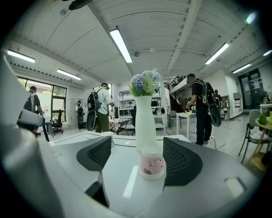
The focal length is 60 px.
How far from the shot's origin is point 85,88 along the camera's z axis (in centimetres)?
394.9

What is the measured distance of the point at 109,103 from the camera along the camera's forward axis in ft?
4.701

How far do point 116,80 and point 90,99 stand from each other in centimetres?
268.4

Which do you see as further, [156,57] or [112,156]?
[156,57]

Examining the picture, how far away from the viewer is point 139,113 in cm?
26.7

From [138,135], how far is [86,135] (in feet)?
1.431

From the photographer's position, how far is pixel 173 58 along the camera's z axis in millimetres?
1942

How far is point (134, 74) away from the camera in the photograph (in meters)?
3.365

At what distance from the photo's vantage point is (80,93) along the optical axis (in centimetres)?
375.1

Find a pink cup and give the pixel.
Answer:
(152, 166)

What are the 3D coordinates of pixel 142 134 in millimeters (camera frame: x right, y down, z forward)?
(26, 114, 249)

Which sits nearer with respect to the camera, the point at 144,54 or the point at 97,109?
the point at 97,109

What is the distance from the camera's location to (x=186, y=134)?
168.4cm

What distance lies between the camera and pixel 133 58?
2165 mm

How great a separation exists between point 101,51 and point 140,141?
8.475ft

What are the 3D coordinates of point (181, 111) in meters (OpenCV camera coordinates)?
(3.811, 0.488, 4.787)

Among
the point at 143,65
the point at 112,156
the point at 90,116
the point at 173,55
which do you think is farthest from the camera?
the point at 143,65

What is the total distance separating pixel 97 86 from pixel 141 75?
4554 millimetres
